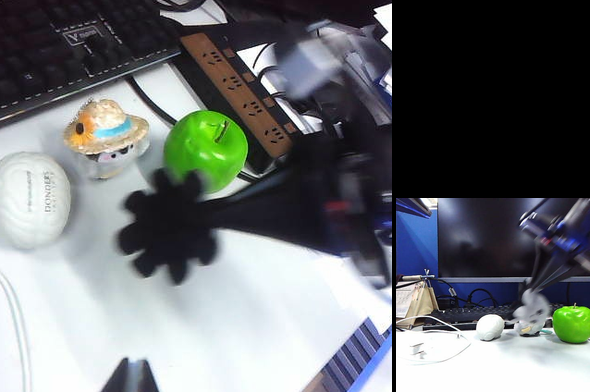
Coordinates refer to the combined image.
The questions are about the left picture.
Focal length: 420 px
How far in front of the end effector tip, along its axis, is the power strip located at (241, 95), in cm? 43.4 centimetres
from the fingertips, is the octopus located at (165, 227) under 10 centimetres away nope
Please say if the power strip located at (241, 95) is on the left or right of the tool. right
